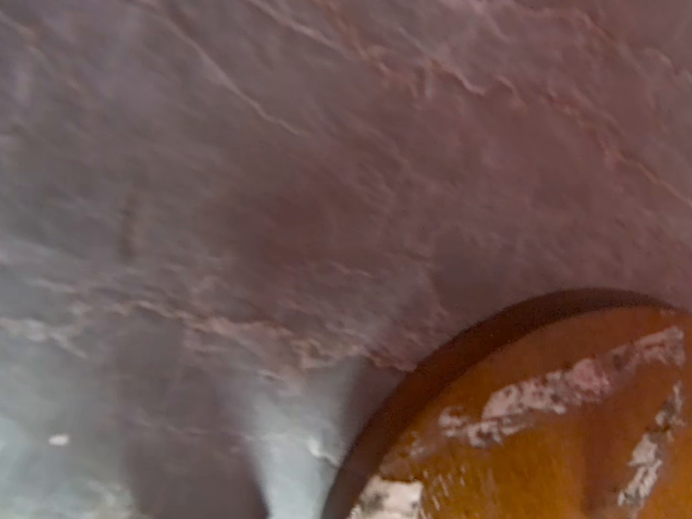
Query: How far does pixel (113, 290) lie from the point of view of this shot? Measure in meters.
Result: around 0.085 meters
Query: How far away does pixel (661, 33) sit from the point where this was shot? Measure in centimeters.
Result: around 8.8 centimeters
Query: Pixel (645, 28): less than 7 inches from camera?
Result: yes
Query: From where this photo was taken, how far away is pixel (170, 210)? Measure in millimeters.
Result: around 84 millimeters
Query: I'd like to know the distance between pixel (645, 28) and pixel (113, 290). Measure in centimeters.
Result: around 9.8 centimeters
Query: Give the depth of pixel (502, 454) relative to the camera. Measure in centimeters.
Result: around 9.0 centimeters
